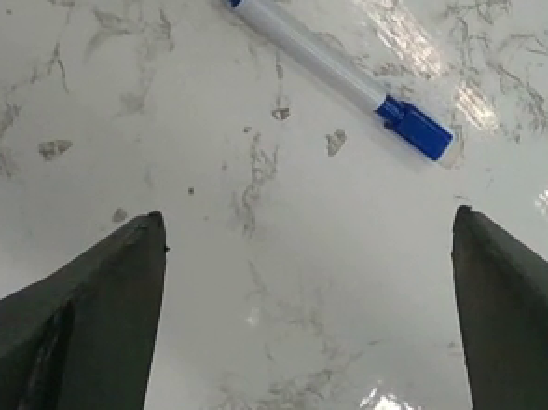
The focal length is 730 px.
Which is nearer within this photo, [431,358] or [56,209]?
[56,209]

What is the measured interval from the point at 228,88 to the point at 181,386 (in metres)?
0.119

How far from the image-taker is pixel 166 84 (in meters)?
0.262

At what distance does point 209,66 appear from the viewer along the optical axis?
264 millimetres

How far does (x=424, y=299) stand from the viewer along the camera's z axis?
0.316 metres

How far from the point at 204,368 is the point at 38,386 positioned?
216 millimetres

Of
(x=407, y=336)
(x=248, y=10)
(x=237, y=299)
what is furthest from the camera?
(x=407, y=336)

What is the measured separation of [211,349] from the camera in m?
0.297

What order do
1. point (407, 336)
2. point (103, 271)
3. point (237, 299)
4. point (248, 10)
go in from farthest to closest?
point (407, 336)
point (237, 299)
point (248, 10)
point (103, 271)

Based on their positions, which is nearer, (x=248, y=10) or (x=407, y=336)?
(x=248, y=10)

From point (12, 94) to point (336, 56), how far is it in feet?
0.378

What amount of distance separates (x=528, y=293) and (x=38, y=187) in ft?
0.661

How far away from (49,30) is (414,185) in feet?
0.501

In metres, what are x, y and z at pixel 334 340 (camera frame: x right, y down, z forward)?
(0.026, 0.056, 0.310)

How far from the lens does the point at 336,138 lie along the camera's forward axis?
285 millimetres

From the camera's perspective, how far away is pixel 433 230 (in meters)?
0.308

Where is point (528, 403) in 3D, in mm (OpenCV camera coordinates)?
(34, 27, 99)

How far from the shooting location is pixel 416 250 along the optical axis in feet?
1.013

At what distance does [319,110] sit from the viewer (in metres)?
0.280

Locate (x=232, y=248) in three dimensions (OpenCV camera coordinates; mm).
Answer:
(-16, 16, 287)

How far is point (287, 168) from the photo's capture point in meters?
0.283

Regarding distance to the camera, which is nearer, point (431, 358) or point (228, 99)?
point (228, 99)

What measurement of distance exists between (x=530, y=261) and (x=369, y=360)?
0.213 metres
